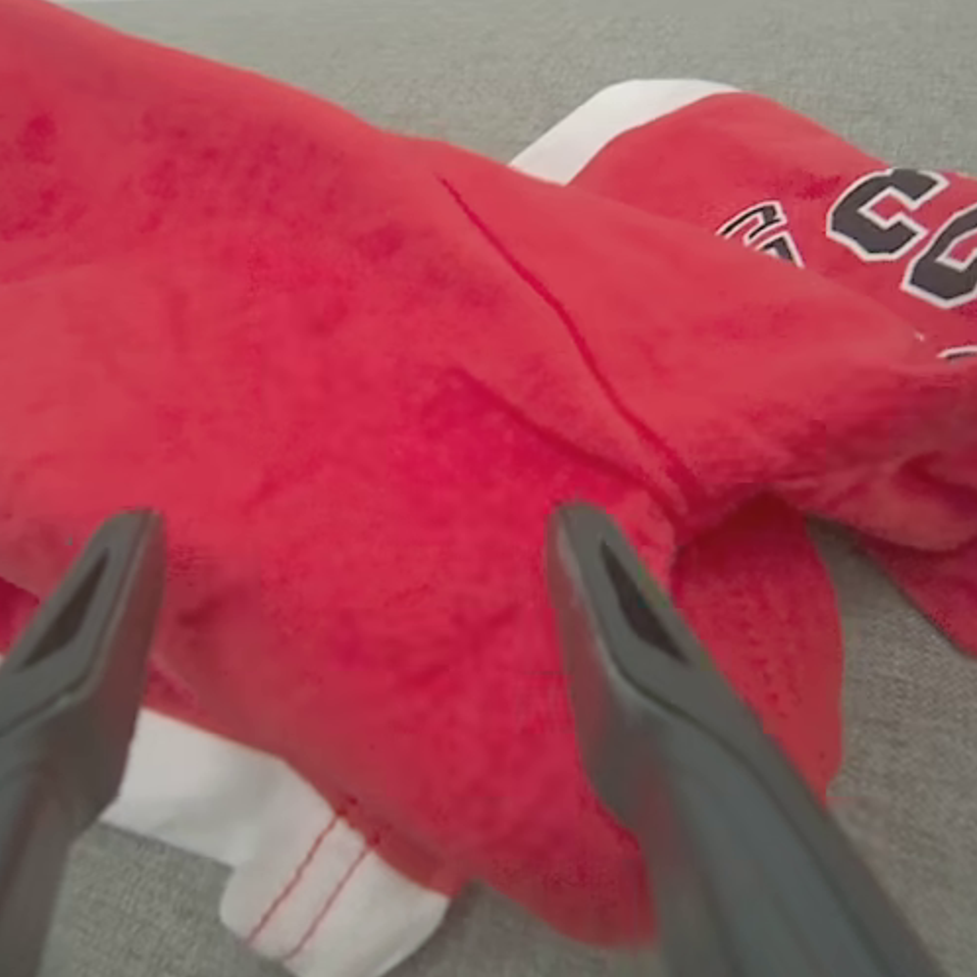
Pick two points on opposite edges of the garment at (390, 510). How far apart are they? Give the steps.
Physical span ≈ 12.7 cm
Endpoints: (249, 947), (504, 163)
Apparent span = √((504 − 249)² + (947 − 163)²) = 824 px
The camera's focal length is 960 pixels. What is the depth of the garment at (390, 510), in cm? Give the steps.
Distance from the camera = focal length × physical span / apparent span = 960 × 12.7 / 824 = 14.8 cm
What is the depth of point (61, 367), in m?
0.156
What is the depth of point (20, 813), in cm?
7.4
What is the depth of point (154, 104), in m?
0.176
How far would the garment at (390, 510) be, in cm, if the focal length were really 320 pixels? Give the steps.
Distance from the camera = focal length × physical span / apparent span = 320 × 12.7 / 824 = 4.9 cm
